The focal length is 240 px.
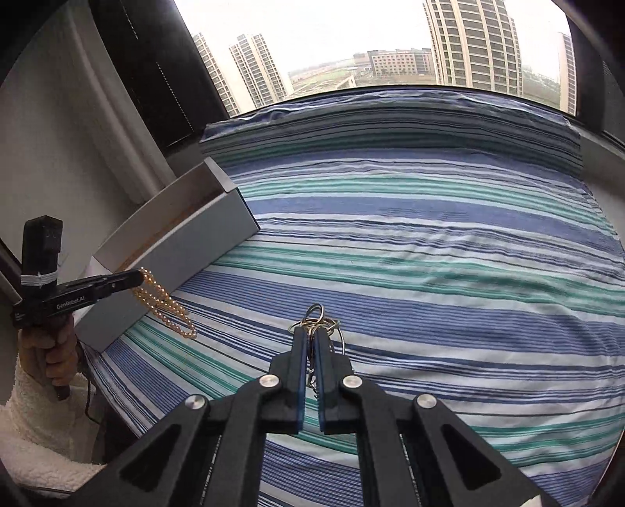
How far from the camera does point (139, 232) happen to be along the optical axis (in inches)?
21.87

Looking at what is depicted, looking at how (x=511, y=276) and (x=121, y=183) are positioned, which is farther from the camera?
(x=121, y=183)

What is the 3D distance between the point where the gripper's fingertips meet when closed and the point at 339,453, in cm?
15.7

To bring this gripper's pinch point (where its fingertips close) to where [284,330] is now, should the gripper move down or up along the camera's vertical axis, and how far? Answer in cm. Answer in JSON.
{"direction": "down", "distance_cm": 4.2}

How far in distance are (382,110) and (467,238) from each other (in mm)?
373

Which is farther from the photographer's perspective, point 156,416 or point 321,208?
point 321,208

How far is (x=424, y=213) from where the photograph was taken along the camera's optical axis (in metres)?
0.344

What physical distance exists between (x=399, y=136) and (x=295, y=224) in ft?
1.131

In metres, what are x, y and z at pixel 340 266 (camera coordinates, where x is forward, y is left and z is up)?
(0.331, -0.041, 0.003)

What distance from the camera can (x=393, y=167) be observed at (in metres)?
0.444

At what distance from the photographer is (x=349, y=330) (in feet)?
0.873

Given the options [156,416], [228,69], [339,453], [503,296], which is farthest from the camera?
[228,69]

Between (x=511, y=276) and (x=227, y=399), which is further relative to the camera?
(x=511, y=276)

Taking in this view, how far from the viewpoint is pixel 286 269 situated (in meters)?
0.356

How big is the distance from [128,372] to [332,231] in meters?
0.449

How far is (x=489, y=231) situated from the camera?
0.281m

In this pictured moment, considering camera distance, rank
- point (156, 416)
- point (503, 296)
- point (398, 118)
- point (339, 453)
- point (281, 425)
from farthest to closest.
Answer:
point (398, 118)
point (156, 416)
point (503, 296)
point (339, 453)
point (281, 425)

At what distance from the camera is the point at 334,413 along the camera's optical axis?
0.223 ft

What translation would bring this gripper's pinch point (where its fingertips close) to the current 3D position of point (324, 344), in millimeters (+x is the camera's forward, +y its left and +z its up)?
(-23, -6, 2)

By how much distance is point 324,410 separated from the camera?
70 millimetres

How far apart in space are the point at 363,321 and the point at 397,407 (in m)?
0.205

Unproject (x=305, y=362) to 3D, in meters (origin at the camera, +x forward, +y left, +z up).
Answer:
(0.094, 0.002, -0.039)

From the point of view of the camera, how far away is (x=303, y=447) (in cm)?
19.5

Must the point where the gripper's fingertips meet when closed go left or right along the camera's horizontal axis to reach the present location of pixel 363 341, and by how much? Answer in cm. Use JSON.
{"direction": "right", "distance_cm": 5.8}

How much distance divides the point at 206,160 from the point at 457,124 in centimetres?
63.4

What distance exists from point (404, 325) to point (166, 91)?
114.3 centimetres

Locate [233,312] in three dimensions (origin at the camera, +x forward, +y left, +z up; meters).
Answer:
(0.335, 0.112, -0.064)
